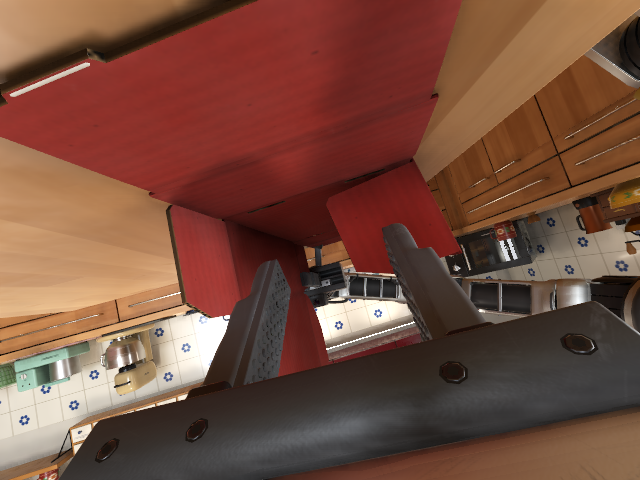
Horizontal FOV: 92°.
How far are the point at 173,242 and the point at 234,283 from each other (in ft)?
0.234

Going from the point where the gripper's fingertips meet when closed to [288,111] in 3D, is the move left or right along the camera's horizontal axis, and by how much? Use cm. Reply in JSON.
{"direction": "left", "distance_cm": 1.9}

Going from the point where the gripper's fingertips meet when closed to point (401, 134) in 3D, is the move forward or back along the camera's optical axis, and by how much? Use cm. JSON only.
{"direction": "forward", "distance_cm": 2.4}

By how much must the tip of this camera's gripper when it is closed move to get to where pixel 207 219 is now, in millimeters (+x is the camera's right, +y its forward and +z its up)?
(-86, 63, 24)

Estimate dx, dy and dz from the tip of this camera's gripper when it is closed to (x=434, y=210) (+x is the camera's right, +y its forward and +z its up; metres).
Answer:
(0.075, 0.067, 0.031)

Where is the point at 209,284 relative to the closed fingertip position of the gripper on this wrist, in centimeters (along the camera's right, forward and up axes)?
(-7.7, 4.3, -1.8)

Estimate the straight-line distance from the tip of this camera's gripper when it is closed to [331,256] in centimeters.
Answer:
151.6

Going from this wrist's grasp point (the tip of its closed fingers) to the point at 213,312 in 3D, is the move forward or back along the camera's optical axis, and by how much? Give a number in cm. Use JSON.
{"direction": "forward", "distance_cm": 3.9}

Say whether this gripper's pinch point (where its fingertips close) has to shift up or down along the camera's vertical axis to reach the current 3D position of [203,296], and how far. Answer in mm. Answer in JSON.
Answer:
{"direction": "down", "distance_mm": 24}

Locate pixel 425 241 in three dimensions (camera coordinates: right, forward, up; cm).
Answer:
(7.4, 21.6, -0.1)

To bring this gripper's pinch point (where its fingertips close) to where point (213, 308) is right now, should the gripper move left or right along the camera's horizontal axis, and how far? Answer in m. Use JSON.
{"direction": "left", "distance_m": 0.074}

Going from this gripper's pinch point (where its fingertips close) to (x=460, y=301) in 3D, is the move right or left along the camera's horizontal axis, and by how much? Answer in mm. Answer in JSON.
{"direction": "right", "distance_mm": 32}

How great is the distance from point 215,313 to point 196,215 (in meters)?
0.065

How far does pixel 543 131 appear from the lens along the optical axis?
1109 millimetres

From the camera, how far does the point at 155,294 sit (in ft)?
5.132

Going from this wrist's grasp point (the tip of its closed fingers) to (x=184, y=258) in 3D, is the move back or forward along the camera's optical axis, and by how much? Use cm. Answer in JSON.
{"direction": "forward", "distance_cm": 2.3}

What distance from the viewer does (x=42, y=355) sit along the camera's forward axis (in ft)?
5.741

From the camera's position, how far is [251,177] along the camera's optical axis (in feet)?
0.582

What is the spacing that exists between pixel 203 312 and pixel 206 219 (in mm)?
66

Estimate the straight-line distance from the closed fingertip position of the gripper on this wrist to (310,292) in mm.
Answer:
389
